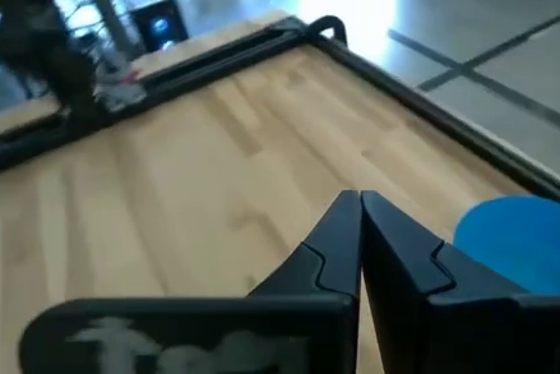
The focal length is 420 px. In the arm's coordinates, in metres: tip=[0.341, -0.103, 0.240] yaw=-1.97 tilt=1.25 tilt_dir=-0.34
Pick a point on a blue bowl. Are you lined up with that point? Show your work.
Blue bowl: at (522, 234)
Where the gripper would land if it went straight down: below the image
Offset right in the image ≈ 0.119 m
Offset up in the image ≈ 0.158 m
Image right, in the arm's axes = (cos(yaw), sin(yaw)) = (cos(-1.97), sin(-1.97)) = (-0.389, -0.921)
Image up, in the arm's axes = (-sin(yaw), cos(yaw)) = (0.921, -0.389)
Move = offset right * image right + offset up * image up = 0.119 * (-0.389, -0.921) + 0.158 * (0.921, -0.389) = (0.099, -0.171) m
Goal = tip + move = (0.341, -0.103) + (0.099, -0.171) = (0.440, -0.274) m
Distance to move = sqrt(0.099^2 + (-0.171)^2) = 0.198 m
Lined up (within 0.02 m)? 0.198 >= 0.02, so no
